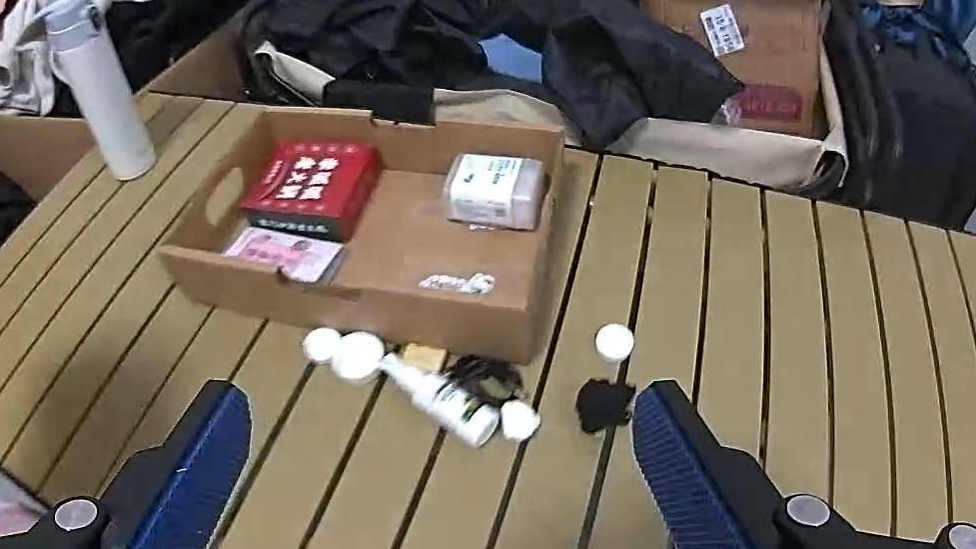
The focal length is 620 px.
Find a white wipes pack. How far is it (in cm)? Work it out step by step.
Position in the image: (495, 191)
Edge pixels: (446, 188), (543, 195)
Size in the image = √((543 - 446)² + (195 - 188)²) = 97 px
True size ≈ 8.5 cm
Distance = focal length · true size / size in the image = 620 · 8.5 / 97 = 54.3 cm
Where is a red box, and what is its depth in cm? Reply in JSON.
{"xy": [310, 173], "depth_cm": 58.4}
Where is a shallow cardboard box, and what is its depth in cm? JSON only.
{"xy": [453, 311], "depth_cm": 42.3}
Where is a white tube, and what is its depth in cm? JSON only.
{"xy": [443, 396], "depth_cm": 41.2}
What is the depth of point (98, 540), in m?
0.068
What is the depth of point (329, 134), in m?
0.610
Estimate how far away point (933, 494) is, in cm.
32.1
